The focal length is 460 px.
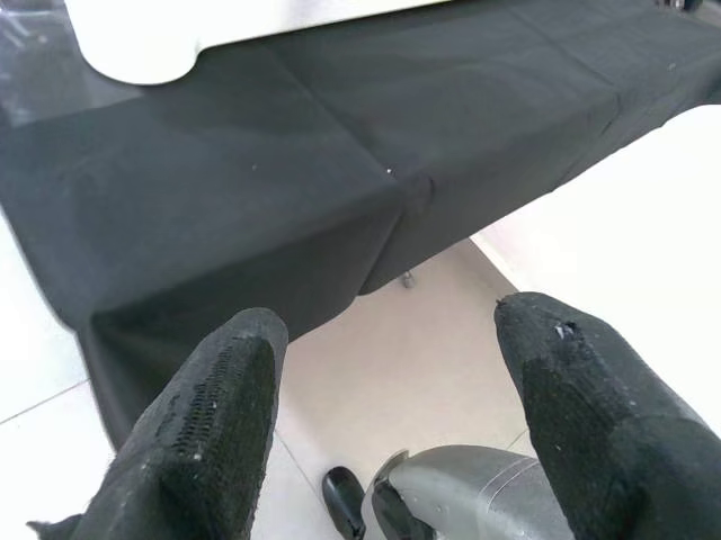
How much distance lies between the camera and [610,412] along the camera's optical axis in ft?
0.204

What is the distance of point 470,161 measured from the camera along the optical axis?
308mm

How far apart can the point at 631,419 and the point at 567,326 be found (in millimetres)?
20

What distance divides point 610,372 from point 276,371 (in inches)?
2.33

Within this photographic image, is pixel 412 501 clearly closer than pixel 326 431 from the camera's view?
Yes

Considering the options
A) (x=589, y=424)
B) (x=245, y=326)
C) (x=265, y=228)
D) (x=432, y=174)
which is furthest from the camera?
(x=432, y=174)

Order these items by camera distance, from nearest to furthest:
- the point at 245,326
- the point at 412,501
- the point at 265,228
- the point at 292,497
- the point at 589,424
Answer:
the point at 589,424, the point at 245,326, the point at 265,228, the point at 412,501, the point at 292,497

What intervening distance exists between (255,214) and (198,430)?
17.4 centimetres

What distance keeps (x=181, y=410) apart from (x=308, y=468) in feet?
2.754

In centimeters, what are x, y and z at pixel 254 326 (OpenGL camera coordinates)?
(-2.1, -1.0, -8.7)

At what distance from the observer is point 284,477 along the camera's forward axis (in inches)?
31.89

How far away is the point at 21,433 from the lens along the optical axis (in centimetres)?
72.0

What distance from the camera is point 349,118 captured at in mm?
291

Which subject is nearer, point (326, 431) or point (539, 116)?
point (539, 116)

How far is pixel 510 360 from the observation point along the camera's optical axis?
89mm

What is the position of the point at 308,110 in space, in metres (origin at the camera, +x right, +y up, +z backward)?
(-0.036, 0.101, -0.284)

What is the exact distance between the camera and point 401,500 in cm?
45.4

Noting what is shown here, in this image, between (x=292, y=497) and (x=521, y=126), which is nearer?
(x=521, y=126)

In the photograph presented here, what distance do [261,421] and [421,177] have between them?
22.8cm

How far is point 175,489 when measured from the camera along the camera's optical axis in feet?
0.193

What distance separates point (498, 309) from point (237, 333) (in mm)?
53

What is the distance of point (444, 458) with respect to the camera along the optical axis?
0.415m

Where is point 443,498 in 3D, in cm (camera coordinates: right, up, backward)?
(6.4, -18.8, -38.3)
